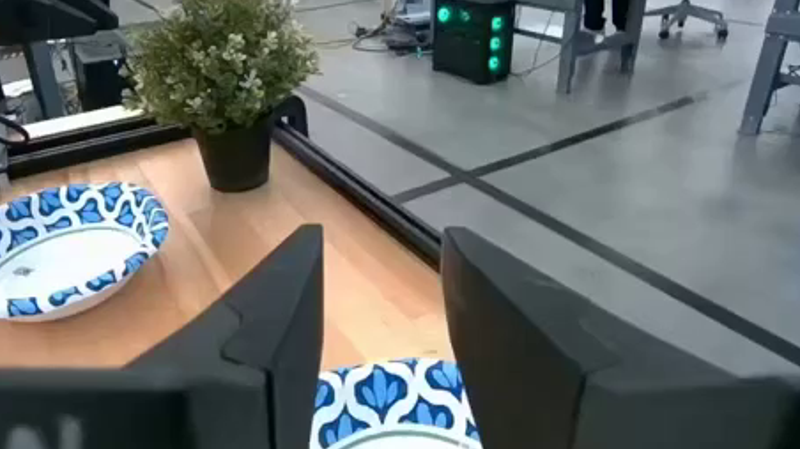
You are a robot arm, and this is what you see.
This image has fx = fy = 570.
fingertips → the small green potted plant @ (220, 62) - 43 centimetres
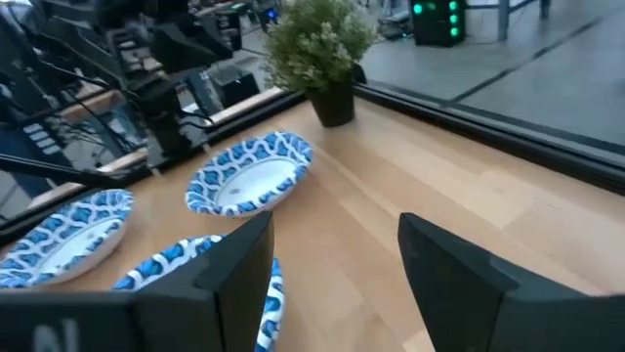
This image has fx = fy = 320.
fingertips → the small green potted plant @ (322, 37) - 39 centimetres
